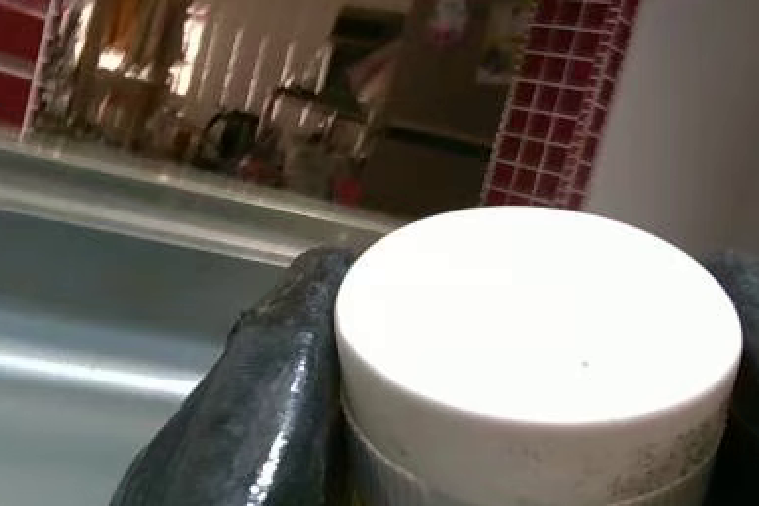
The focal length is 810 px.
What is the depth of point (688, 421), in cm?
6.3
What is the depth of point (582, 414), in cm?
6.0
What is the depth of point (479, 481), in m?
0.06
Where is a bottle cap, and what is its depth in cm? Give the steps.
Location: (538, 356)
Edges: (344, 400), (726, 400)
Span in pixels = 726 - 344 = 382 px
Physical span ≈ 3.2 cm
Distance = focal length * physical span / span in pixels = 810 * 3.2 / 382 = 6.8 cm
